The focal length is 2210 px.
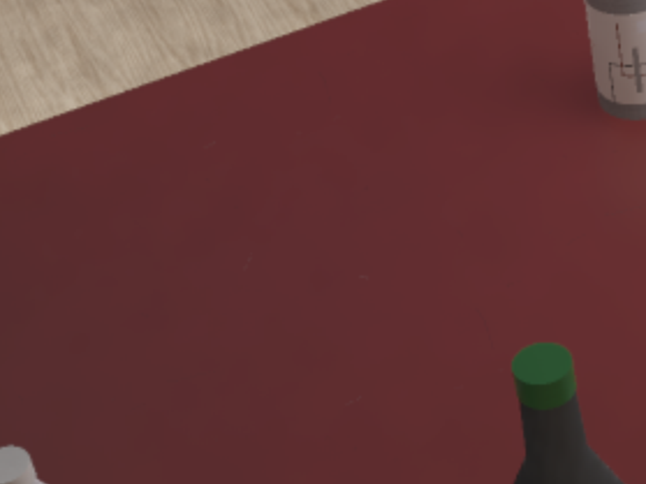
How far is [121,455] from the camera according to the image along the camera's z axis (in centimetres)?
152.5

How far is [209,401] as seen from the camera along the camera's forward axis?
5.083ft

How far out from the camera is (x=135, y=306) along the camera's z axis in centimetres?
164.5

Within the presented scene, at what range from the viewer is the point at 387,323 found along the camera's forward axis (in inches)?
62.10

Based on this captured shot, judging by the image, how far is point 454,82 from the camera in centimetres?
178.8

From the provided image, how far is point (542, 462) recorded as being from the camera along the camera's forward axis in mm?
1098
